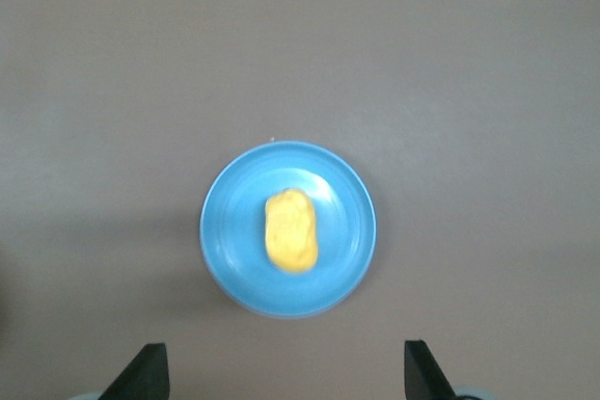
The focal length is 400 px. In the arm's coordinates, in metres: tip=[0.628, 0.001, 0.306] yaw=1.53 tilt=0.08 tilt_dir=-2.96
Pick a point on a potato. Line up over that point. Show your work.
Potato: pixel (292, 232)
Where the gripper would land: (305, 248)
Offset right in the picture: about -0.014 m
Offset up in the picture: about 0.018 m
Picture right, in the arm's axes = (cos(yaw), sin(yaw)) = (cos(1.53), sin(1.53)) = (0.041, 0.999)
Picture up, in the arm's axes = (-sin(yaw), cos(yaw)) = (-0.999, 0.041)
Move = offset right * picture right + offset up * picture up = -0.014 * (0.041, 0.999) + 0.018 * (-0.999, 0.041) = (-0.019, -0.013) m
New position = tip + move = (0.628, 0.001) + (-0.019, -0.013) = (0.609, -0.012) m
Distance to move = sqrt((-0.019)^2 + (-0.013)^2) = 0.023 m
Lined up already (within 0.02 m)? 0.023 >= 0.02, so no
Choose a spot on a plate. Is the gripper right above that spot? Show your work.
Plate: pixel (227, 264)
Where the gripper would land: (305, 248)
Offset right in the picture: about -0.089 m
Offset up in the picture: about -0.022 m
Picture right, in the arm's axes = (cos(yaw), sin(yaw)) = (cos(1.53), sin(1.53)) = (0.041, 0.999)
Picture up, in the arm's axes = (-sin(yaw), cos(yaw)) = (-0.999, 0.041)
Move = offset right * picture right + offset up * picture up = -0.089 * (0.041, 0.999) + (-0.022) * (-0.999, 0.041) = (0.018, -0.090) m
New position = tip + move = (0.628, 0.001) + (0.018, -0.090) = (0.646, -0.089) m
Distance to move = sqrt(0.018^2 + (-0.090)^2) = 0.092 m
Lined up (within 0.02 m)? 0.092 >= 0.02, so no
